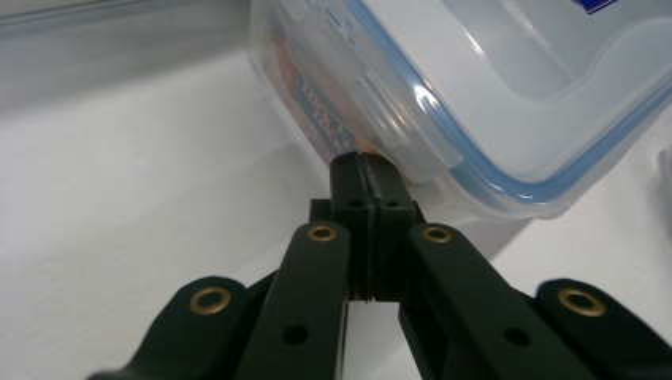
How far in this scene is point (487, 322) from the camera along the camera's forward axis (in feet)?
0.175

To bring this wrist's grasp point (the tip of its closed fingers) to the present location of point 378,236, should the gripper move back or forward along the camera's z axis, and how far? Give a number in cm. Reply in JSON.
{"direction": "back", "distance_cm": 2.3}

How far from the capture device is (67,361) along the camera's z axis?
92mm

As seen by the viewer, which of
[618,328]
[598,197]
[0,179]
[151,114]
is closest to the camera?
[618,328]

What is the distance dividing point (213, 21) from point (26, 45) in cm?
6.7

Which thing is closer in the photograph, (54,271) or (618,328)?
(618,328)

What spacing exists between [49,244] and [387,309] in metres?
0.109

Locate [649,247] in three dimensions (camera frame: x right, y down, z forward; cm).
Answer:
(16.6, 3.0, 18.1)

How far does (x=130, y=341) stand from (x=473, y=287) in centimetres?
9.5

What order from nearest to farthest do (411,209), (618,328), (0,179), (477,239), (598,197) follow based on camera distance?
(618,328) → (411,209) → (0,179) → (477,239) → (598,197)

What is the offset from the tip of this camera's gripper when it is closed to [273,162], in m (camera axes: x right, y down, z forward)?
(-0.029, -0.006, 0.026)

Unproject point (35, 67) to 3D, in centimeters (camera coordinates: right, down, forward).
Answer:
(-10.5, -4.3, 12.0)

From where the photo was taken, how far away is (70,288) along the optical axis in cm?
9.8

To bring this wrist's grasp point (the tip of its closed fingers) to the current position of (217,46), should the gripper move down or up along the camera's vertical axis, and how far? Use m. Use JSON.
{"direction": "up", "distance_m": 0.057}

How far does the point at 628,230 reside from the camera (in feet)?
0.595

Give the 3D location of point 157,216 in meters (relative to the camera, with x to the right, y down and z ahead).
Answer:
(-0.059, 0.009, 0.113)

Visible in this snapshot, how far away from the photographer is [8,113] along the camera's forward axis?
111 mm

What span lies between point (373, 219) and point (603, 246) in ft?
0.502

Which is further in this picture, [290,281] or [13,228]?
[13,228]

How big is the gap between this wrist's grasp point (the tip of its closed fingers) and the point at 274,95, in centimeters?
6.1

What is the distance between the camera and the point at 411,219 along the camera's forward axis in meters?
0.084

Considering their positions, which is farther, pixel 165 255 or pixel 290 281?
pixel 165 255

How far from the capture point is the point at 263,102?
0.470 ft

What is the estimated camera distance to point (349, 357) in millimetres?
115

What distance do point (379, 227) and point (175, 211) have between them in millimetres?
72

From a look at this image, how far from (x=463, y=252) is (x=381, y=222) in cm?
2.0

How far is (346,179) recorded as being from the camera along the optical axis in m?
0.099
